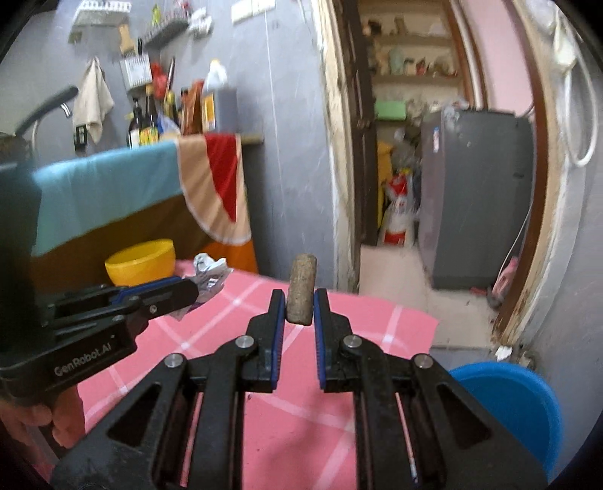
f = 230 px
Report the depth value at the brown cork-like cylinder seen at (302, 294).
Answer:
11.4 cm
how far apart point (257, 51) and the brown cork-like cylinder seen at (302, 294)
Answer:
74.8 cm
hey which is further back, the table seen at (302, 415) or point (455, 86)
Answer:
point (455, 86)
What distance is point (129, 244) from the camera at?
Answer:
35.6 cm
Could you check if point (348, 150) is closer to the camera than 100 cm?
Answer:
yes
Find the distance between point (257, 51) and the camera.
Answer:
53.3 cm
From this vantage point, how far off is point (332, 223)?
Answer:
67.6 cm
